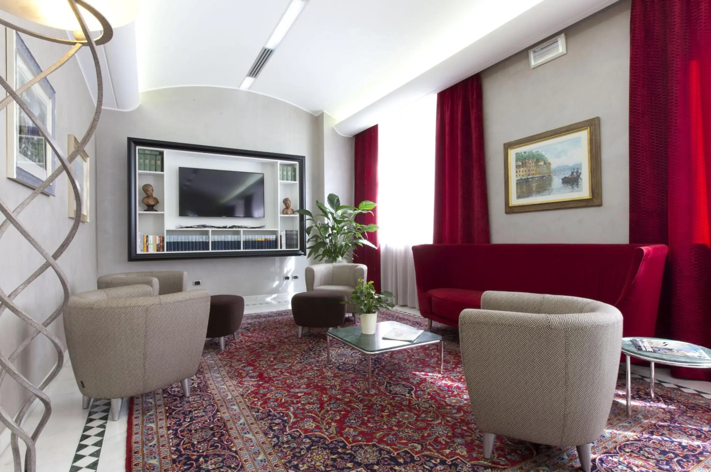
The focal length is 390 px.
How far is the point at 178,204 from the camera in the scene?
5.55 meters

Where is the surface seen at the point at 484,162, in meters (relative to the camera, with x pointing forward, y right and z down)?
(4.37, 1.43, -0.82)

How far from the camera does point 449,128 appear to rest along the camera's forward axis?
472cm

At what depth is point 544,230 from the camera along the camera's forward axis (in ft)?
12.4

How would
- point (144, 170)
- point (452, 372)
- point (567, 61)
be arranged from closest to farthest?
point (452, 372), point (567, 61), point (144, 170)

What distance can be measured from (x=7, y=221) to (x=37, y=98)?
183 centimetres

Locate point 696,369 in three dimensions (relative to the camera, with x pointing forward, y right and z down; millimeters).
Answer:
(2635, 2279, 895)

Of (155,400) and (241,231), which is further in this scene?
(241,231)

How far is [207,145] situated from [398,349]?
15.2 ft

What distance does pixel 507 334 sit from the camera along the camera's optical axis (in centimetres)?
162

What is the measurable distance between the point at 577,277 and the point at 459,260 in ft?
4.02

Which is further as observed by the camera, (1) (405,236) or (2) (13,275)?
(1) (405,236)

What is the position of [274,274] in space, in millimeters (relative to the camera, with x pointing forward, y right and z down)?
(6266, -1291, 613)

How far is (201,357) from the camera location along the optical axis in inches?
119

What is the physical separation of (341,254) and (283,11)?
302 centimetres

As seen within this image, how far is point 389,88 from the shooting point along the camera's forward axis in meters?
5.39

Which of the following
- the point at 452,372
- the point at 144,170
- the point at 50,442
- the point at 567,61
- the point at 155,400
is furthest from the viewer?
the point at 144,170

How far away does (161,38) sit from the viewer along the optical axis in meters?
4.35

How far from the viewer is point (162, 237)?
17.3ft

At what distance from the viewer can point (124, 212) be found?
536 centimetres

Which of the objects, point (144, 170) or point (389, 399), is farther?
point (144, 170)

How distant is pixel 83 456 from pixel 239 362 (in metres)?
1.37

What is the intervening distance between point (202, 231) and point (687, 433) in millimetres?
5527
